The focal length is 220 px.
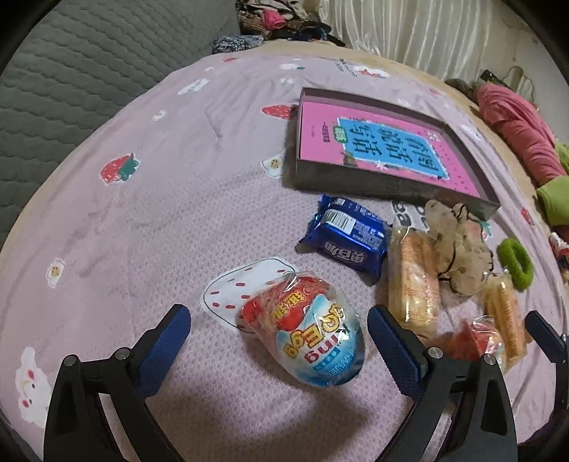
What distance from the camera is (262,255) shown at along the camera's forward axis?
0.168m

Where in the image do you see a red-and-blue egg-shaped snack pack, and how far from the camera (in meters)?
(309, 334), 0.098 meters

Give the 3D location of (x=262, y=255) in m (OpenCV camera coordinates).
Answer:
(-0.014, 0.009, 0.168)

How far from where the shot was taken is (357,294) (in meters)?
0.154

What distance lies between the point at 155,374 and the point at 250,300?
3.10 inches

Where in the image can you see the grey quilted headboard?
[71,71]

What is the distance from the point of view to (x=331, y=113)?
312mm

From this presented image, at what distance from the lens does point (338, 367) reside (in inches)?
3.74

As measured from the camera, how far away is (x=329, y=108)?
0.320 metres

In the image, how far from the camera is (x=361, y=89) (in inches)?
14.97

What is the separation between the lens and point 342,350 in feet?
0.314

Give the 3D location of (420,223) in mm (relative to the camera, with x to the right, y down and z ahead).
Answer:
(149, -22, 201)

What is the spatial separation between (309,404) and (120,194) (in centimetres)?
27.0

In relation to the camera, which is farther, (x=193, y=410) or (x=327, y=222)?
(x=327, y=222)

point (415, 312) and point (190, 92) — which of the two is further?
point (190, 92)

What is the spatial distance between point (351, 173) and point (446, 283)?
13.9cm

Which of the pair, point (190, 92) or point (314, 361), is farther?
point (190, 92)

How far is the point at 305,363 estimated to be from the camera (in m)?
0.097

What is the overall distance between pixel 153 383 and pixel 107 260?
15.2 centimetres
